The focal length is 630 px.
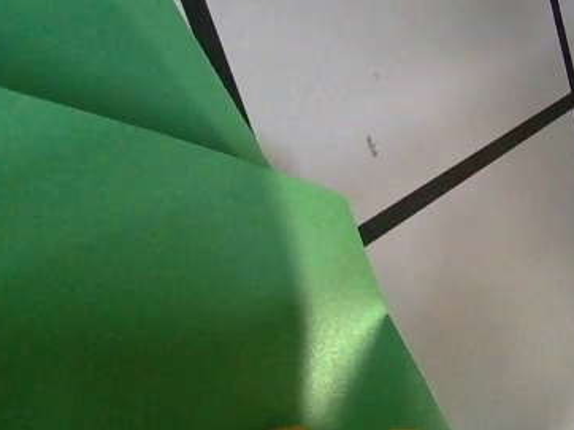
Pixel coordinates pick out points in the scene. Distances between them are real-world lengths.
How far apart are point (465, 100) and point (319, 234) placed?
0.055 meters

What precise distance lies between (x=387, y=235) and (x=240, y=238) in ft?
0.127

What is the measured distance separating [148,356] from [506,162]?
94mm

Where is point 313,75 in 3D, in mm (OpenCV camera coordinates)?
(4, -23, 104)

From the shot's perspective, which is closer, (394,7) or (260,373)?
(260,373)

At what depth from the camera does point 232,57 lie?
94mm

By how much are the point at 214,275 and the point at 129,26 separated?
3.4 centimetres

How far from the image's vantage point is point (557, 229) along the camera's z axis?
0.491 ft

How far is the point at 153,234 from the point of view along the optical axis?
0.076 m

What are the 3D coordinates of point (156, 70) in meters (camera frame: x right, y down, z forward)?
(-0.017, -0.019, 0.086)

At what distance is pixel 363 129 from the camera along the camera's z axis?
0.361ft

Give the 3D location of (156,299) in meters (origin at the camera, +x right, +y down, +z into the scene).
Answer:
(-0.015, 0.010, 0.076)

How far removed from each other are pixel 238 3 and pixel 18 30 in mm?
33

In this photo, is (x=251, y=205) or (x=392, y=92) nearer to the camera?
(x=251, y=205)

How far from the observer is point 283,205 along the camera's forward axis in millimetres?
87

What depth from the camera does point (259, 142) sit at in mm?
97

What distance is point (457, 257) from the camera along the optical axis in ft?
0.411

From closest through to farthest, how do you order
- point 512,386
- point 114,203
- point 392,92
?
point 114,203 → point 392,92 → point 512,386

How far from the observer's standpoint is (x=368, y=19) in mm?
112

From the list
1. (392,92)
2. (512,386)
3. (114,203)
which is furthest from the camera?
(512,386)

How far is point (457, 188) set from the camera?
126 mm

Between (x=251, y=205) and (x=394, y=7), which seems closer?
(x=251, y=205)

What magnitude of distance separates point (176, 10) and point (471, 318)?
0.083 m
